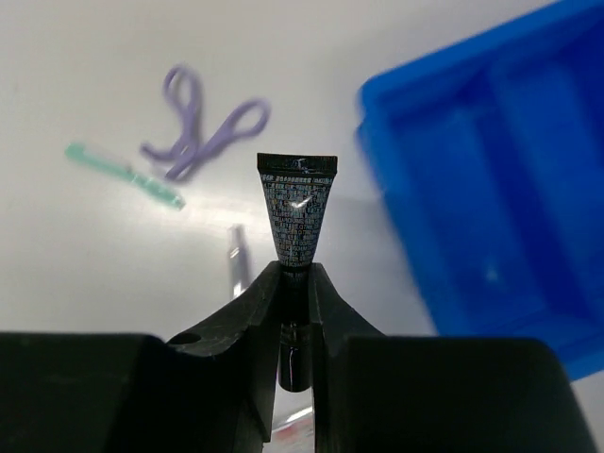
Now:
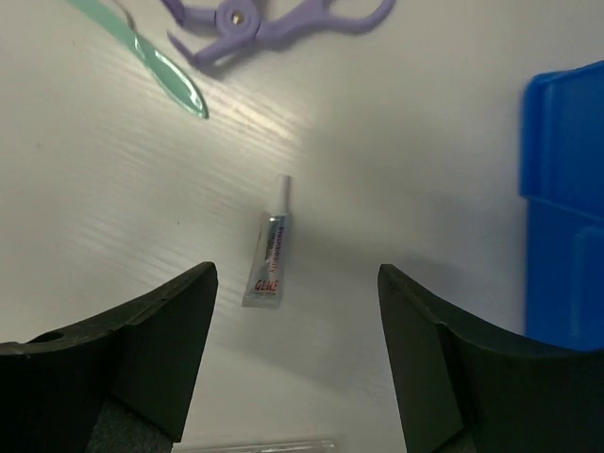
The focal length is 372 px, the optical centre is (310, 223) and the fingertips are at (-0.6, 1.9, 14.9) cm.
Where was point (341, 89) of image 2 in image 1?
[253, 168]
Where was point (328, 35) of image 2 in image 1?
[238, 141]
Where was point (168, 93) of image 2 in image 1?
[160, 200]
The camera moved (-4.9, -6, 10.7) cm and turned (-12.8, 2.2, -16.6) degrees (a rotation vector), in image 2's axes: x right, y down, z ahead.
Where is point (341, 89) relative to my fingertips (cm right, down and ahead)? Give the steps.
Match in image 1: (253, 168)
Lens distortion: small
With the camera's turn undone = (253, 168) rotated by (12.8, -2.2, 16.6) degrees = (266, 62)
Parallax in x = 266 - 341 = -75 px
Pixels from centre = 266 - 310 = -44 px
Depth = (focal length * move right - pixels from centre * move ahead) / parallax = (372 * (-4.9) - (-44) * 10.7) / (-75) = (-1822.8 - (-470.8)) / (-75) = -1352 / (-75) = 18.0 cm
Right of the camera = (x - centre x) * depth / focal length = (341 - 310) * 18.0 / 372 = 1.5 cm
Down from the camera = (y - centre y) * depth / focal length = (89 - 223) * 18.0 / 372 = -6.5 cm
Offset = (right, down, depth) - fingertips = (1.5, -6.5, 18.0) - (-0.6, 1.9, 14.9) = (2.1, -8.4, 3.1) cm
Between the fingers? no
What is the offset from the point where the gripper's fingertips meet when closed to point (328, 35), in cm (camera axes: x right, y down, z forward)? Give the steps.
Match in image 1: (238, 141)
Lens distortion: small
With the camera's turn undone = (238, 141) rotated by (12.8, -2.2, 16.6) degrees = (258, 26)
Parallax in x = 258 - 328 = -70 px
Pixels from centre = 258 - 310 = -52 px
Depth = (focal length * move right - pixels from centre * move ahead) / parallax = (372 * (-4.9) - (-52) * 10.7) / (-70) = (-1822.8 - (-556.4)) / (-70) = -1266.4 / (-70) = 18.1 cm
Right of the camera = (x - centre x) * depth / focal length = (328 - 310) * 18.1 / 372 = 0.9 cm
Down from the camera = (y - centre y) * depth / focal length = (35 - 223) * 18.1 / 372 = -9.1 cm
Offset = (right, down, depth) - fingertips = (0.9, -9.1, 18.1) - (-0.6, 1.9, 14.9) = (1.5, -11.0, 3.2) cm
Between the fingers? no
